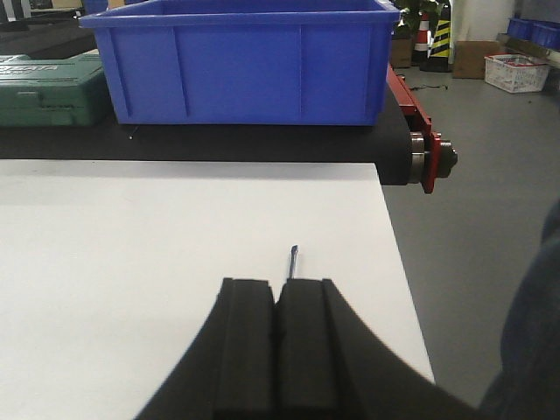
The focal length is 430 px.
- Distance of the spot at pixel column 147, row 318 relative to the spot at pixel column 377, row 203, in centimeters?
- Roughly 31.7 centimeters.
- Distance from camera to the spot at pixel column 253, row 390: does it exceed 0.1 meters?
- No.
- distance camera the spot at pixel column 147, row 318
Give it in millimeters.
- Roughly 395 millimeters.
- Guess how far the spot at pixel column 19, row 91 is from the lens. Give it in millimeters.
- Roughly 726 millimeters.
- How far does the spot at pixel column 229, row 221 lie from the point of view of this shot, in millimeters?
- Roughly 539 millimeters.
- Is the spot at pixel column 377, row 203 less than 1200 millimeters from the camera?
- Yes.
